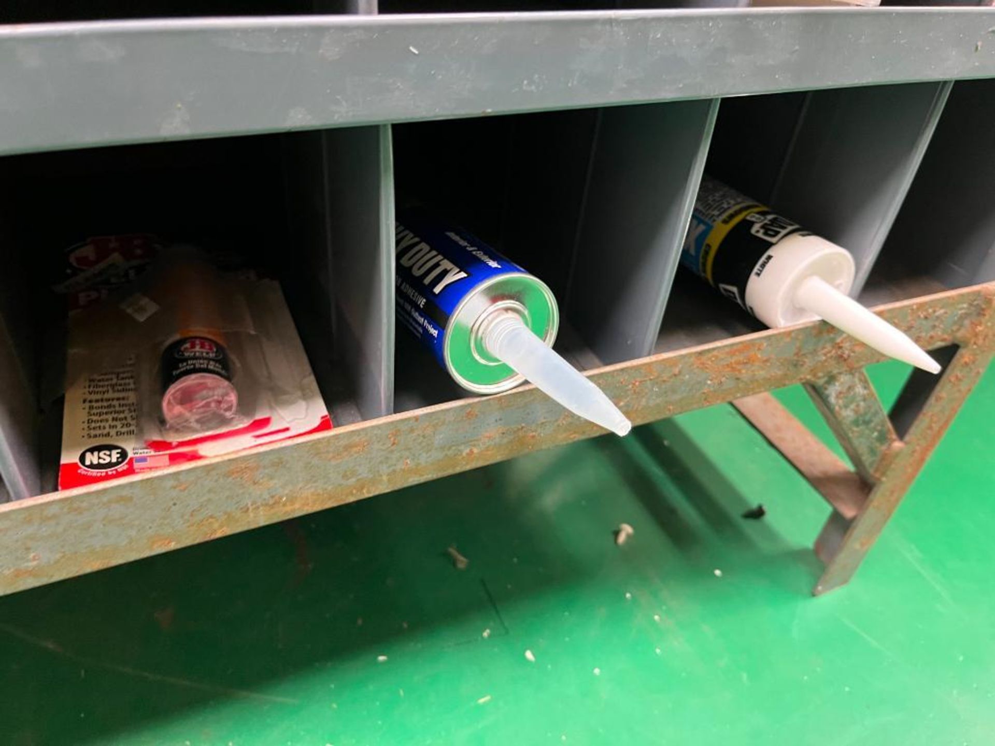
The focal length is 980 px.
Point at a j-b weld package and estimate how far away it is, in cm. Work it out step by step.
Position in the image: (182, 371)
Endpoints: (65, 411), (296, 333)
Apparent span = √((296 - 65)² + (411 - 333)²) = 244 px
Real span ≈ 9.7 cm
Distance = focal length · real span / apparent span = 980 · 9.7 / 244 = 39.0 cm
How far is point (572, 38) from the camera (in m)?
0.32
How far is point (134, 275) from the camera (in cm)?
45.0
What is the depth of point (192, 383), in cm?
37.3
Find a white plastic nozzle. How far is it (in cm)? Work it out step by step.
Position in the image: (549, 371)
Endpoints: (487, 321), (627, 433)
Apparent span = √((627 - 487)² + (433 - 321)²) = 179 px
Real span ≈ 6.5 cm
Distance = focal length · real span / apparent span = 980 · 6.5 / 179 = 35.6 cm
